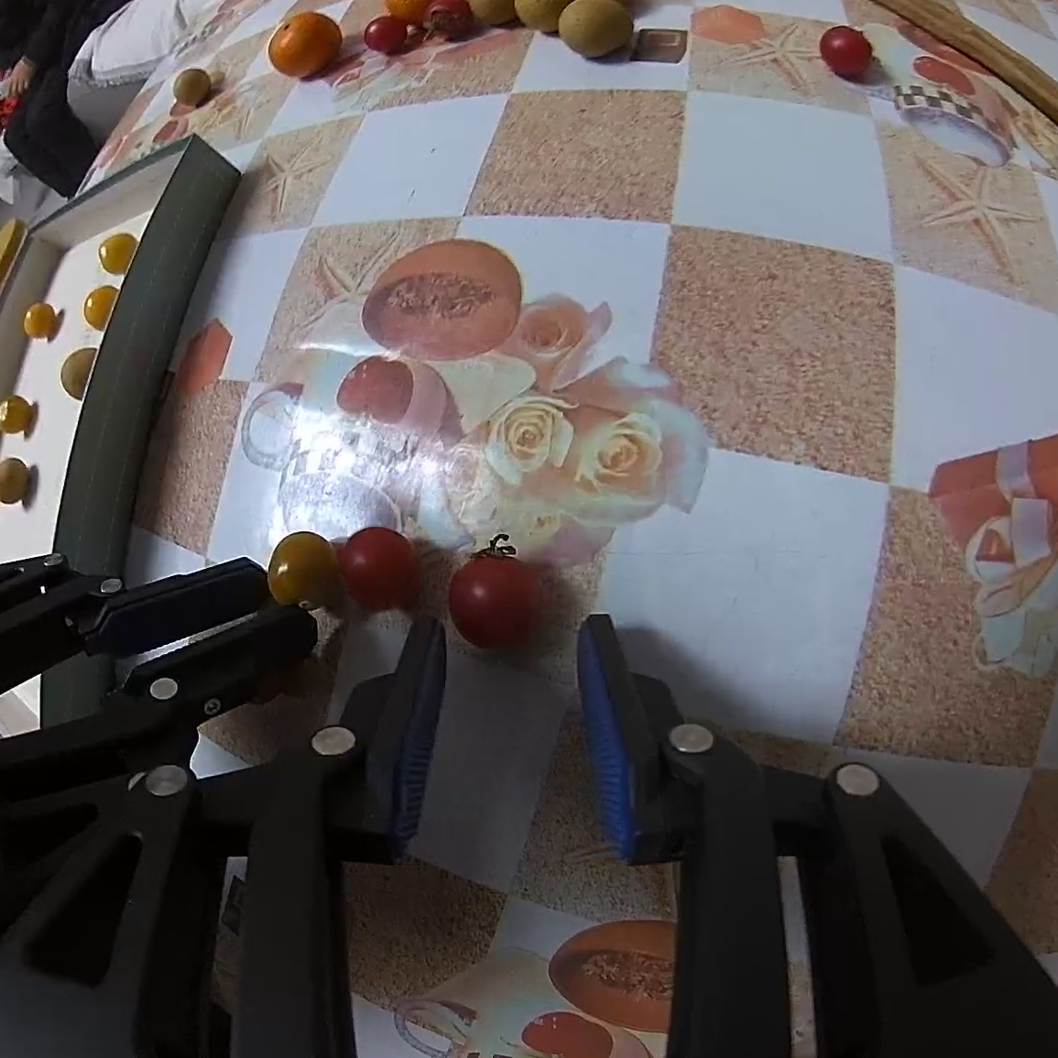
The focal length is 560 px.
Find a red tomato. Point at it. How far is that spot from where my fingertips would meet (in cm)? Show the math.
Where the fingertips would meet: at (513, 647), depth ~ 12.9 cm
Red tomato: at (376, 560), depth ~ 13.6 cm
Forward = object depth - fingertip depth = 13.6 - 12.9 = 0.7 cm
Right of the fingertips ~ -3.4 cm
Down from the fingertips ~ -2.0 cm
Distance = sqrt(forward**2 + right**2 + down**2) = sqrt(0.7**2 + (-3.4)**2 + (-2.0)**2) = 4.0 cm
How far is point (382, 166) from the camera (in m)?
0.184
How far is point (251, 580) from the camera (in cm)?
15.5
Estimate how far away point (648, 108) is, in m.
0.154
